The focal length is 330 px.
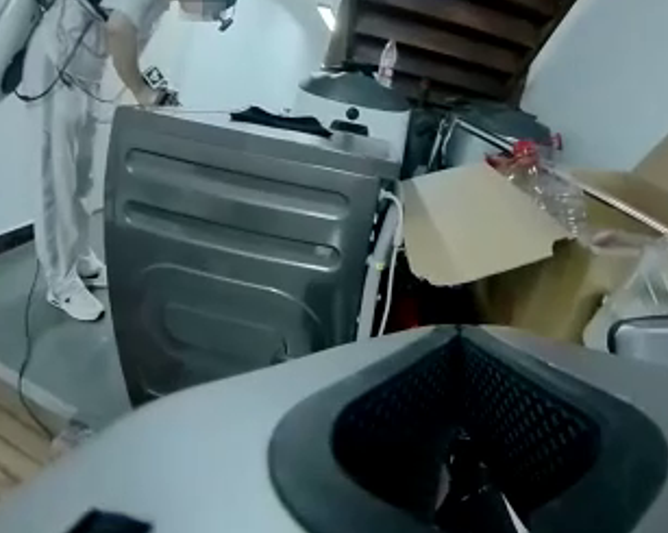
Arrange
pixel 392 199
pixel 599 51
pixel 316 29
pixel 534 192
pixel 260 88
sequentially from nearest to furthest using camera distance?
pixel 392 199 → pixel 534 192 → pixel 599 51 → pixel 260 88 → pixel 316 29

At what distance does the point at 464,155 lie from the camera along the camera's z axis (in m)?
1.295

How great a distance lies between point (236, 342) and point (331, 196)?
1.151 ft

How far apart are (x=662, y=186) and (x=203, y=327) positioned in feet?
4.066

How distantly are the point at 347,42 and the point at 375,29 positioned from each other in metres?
0.226

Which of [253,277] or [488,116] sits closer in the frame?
[253,277]

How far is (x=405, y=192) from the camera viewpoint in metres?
0.754

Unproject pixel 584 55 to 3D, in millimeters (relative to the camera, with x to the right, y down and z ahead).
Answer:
(1337, -1139, 1185)

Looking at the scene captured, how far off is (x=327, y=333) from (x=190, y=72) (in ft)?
9.206

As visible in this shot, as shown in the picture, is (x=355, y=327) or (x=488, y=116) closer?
(x=355, y=327)

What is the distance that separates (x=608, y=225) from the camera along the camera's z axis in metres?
0.685

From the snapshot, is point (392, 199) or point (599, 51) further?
point (599, 51)

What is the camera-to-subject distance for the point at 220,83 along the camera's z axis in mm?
3059

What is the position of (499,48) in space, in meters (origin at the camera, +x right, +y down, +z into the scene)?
(1.048, -1.467, 1.691)

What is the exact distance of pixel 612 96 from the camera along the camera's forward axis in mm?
989

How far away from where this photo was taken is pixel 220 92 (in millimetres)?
3097

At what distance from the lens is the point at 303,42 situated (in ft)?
15.612

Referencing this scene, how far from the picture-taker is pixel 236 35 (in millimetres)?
2982

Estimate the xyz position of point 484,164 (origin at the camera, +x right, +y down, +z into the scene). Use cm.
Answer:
(38.5, -26.0, 77.1)

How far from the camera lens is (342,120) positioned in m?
1.267

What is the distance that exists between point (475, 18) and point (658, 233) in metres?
1.711

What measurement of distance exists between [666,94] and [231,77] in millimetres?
3716

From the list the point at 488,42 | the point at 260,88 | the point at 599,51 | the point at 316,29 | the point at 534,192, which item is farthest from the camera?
the point at 316,29
